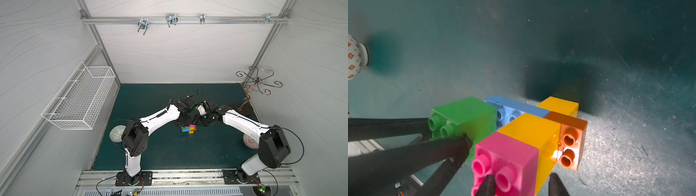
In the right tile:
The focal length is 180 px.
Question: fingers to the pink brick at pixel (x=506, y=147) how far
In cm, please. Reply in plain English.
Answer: The fingertips are 1.9cm from the pink brick at pixel (x=506, y=147).

